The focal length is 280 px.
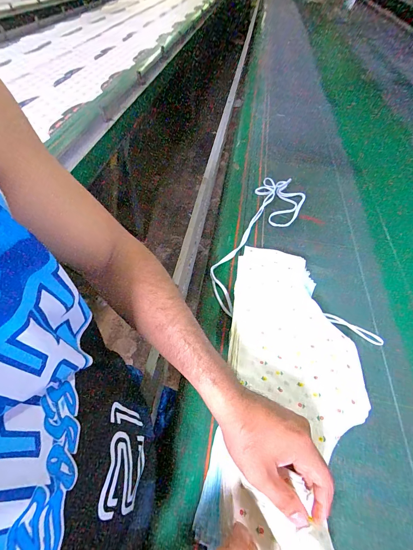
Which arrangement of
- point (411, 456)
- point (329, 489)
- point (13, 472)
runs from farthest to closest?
point (411, 456)
point (329, 489)
point (13, 472)

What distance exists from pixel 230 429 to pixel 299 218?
60.9cm

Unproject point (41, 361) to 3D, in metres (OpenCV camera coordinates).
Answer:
(-0.120, 0.063, 0.206)

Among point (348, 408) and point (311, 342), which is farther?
point (311, 342)

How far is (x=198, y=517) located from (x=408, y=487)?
28.7 centimetres

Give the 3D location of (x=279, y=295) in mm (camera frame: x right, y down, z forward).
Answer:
(133, 37, 517)

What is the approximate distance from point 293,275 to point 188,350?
0.983 feet

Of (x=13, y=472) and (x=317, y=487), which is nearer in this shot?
(x=13, y=472)

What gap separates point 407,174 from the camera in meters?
0.736

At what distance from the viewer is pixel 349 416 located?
39.4cm

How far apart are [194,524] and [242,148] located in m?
1.105

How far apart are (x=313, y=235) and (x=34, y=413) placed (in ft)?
2.247

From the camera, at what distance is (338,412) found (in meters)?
0.388

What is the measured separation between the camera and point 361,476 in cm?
38.9

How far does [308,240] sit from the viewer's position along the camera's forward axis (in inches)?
28.35

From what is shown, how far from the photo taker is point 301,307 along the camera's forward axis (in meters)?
0.500

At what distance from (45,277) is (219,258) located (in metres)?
0.440

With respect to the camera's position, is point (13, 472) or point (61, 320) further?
point (61, 320)

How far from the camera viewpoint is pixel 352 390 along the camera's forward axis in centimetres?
41.1

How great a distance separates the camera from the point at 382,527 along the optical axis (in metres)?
0.359

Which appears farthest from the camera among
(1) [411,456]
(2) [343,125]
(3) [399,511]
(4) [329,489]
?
(2) [343,125]

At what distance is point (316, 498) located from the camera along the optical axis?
0.285 m

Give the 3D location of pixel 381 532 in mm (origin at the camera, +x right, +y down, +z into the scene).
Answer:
(221, 325, 357)
